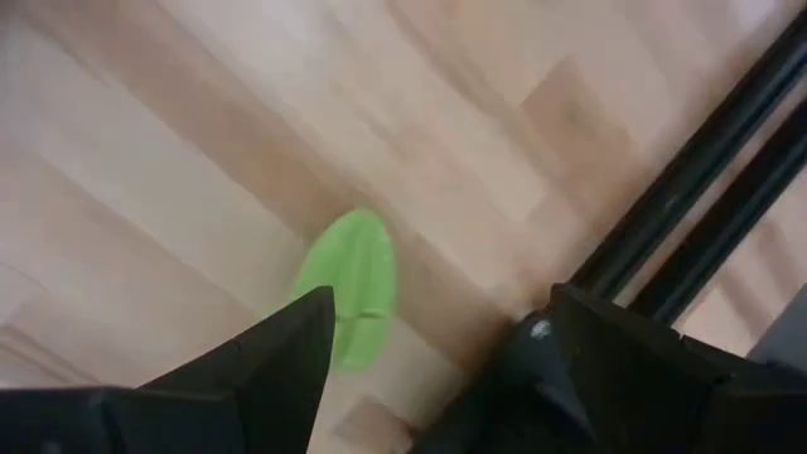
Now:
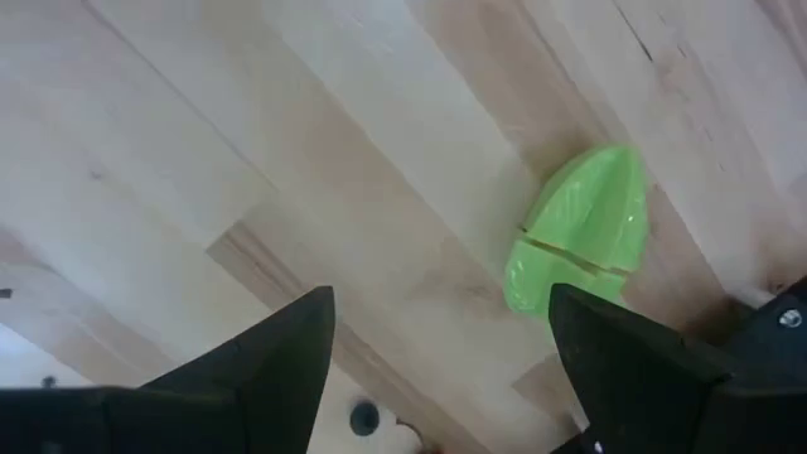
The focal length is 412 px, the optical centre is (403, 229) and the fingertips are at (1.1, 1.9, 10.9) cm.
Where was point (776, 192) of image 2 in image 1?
[516, 224]
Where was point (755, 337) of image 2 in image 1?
[511, 351]
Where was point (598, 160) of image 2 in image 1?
[336, 223]
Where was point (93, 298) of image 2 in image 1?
out of view
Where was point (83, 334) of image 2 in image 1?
out of view
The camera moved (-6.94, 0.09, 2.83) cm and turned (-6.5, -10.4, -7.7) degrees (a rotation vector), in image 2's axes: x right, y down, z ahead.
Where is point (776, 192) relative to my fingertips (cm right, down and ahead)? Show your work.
Match in image 1: (516, 224)
Lens distortion: small
Without the rotation = (516, 224) rotated by (6.5, 10.4, 7.7) degrees = (605, 197)
Shift in x = 605 - 776 = -171 px
Pixels from centre = 605 - 403 = 202 px
Depth = (focal length * move right - pixels from centre * move ahead) / shift = (412 * (-6.94) - 202 * 2.83) / (-171) = (-2859.28 - 571.66) / (-171) = -3430.94 / (-171) = 20.1 cm
Right of the camera ≈ 18.5 cm
Down from the camera ≈ -1.9 cm
From the fingertips = (right, down, depth) - fingertips = (18.5, -1.9, 20.1) - (1.1, 1.9, 10.9) = (17.4, -3.8, 9.2) cm
Is that point where the fingertips would close? no
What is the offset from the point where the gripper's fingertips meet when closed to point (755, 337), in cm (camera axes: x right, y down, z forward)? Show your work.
Match in image 1: (511, 351)
Lens distortion: small
Without the rotation = (511, 351) rotated by (6.5, 10.4, 7.7) degrees = (576, 326)
Shift in x = 576 - 755 = -179 px
Pixels from centre = 576 - 403 = 173 px
Depth = (focal length * move right - pixels from centre * move ahead) / shift = (412 * (-6.94) - 173 * 2.83) / (-179) = (-2859.28 - 489.59) / (-179) = -3348.87 / (-179) = 18.7 cm
Right of the camera ≈ 16.2 cm
Down from the camera ≈ 5.0 cm
From the fingertips = (right, down, depth) - fingertips = (16.2, 5.0, 18.7) - (1.1, 1.9, 10.9) = (15.1, 3.1, 7.8) cm
Is that point where the fingertips would close? no
